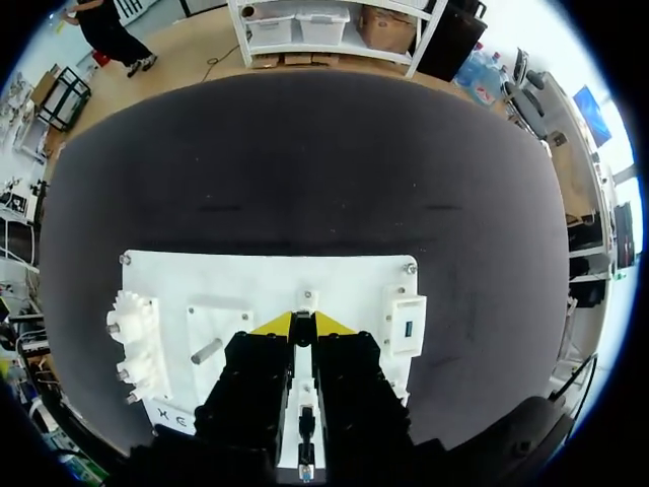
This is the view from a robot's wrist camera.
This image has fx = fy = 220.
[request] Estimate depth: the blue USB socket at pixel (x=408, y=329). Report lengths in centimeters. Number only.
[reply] 14.3
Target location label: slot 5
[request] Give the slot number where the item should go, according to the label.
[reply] The item should go in slot 5.
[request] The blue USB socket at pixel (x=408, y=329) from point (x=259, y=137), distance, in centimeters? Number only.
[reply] 21.7
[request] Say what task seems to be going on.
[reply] A gripper seems to be working with parts on a white board, possibly an assembly task.
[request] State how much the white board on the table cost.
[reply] Can't tell from the photo.
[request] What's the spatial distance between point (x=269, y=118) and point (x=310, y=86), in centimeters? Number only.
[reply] 6.6
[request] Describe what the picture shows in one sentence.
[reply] A wide-angle view looks past a black gripper with yellow tips at a white board with attached parts on a dark table, with shelves, clutter and a partly visible person around the room.
